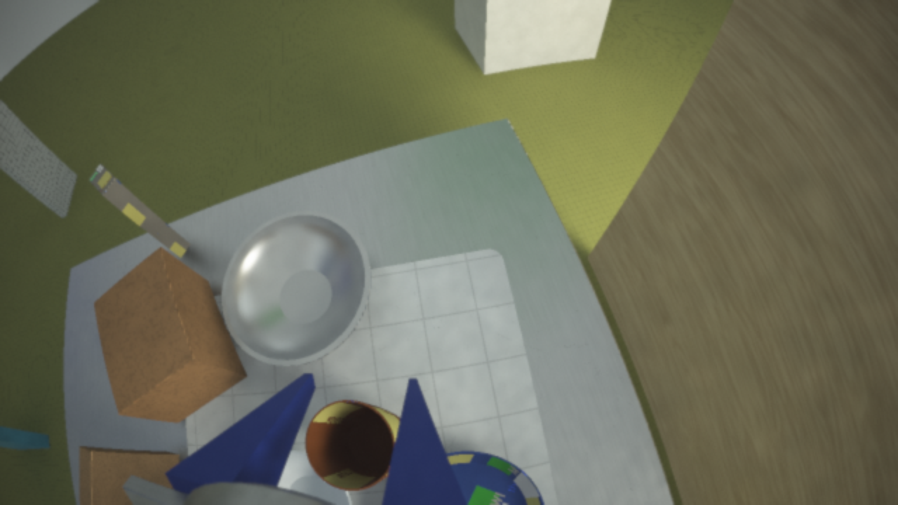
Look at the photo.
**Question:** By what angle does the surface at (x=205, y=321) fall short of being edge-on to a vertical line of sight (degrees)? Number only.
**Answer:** 0

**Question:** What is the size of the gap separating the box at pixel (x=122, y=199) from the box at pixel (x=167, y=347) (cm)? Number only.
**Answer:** 5.0

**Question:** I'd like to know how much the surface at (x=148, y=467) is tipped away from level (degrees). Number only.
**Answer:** 90

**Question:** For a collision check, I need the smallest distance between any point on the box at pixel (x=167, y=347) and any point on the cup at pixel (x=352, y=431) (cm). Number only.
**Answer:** 10.1

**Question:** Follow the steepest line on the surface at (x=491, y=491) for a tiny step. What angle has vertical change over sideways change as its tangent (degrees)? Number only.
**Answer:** 0

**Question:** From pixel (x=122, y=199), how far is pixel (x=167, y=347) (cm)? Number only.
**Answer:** 14.3

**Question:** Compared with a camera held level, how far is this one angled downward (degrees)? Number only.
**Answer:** 65

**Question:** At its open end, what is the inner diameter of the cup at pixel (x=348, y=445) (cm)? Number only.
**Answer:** 5.2

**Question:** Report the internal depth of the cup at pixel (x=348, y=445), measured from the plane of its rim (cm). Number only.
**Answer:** 8.3

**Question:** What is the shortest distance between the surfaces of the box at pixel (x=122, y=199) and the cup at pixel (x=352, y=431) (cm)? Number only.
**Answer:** 25.4

